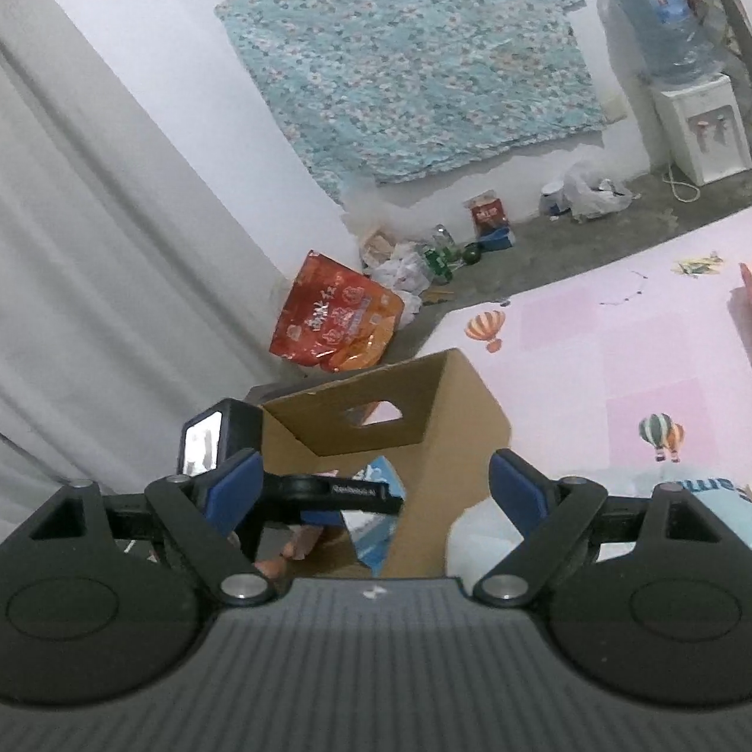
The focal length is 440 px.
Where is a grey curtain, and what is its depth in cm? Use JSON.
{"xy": [42, 257], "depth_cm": 125.7}
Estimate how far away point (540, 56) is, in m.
1.202
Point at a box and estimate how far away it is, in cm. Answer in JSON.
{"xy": [445, 429], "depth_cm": 32.4}
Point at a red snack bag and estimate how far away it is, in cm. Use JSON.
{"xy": [333, 328], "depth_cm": 173.7}
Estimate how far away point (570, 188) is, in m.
1.539
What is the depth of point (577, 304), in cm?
50.8
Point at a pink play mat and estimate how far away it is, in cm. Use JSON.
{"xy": [605, 346], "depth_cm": 43.4}
